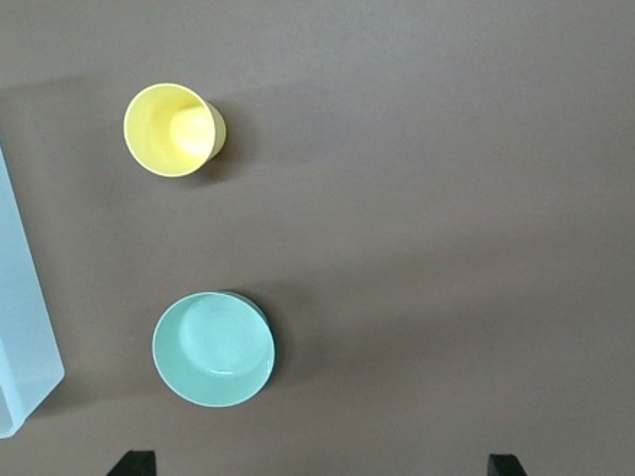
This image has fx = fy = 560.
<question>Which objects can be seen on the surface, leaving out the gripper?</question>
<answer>A yellow cup, a turquoise bowl and part of a pale blue translucent object</answer>
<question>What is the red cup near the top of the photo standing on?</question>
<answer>The cup is yellow, not red, and it is standing on a plain grey-brown surface.</answer>
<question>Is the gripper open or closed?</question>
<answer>The gripper is open, with its two dark fingertips far apart at the bottom edge.</answer>
<question>Give me the range from the camera to the point at (472, 25). Report lengths in mm. No need to be exact. Just the number.</question>
<answer>519</answer>
<question>Give me the range from the camera to the bowl at (214, 350). Report lengths in mm. No need to be exact. Just the number.</question>
<answer>600</answer>
<question>How far into the scene is the cup at (171, 130), counting from the camera? Report lengths in mm. No need to be exact. Just the number.</question>
<answer>559</answer>
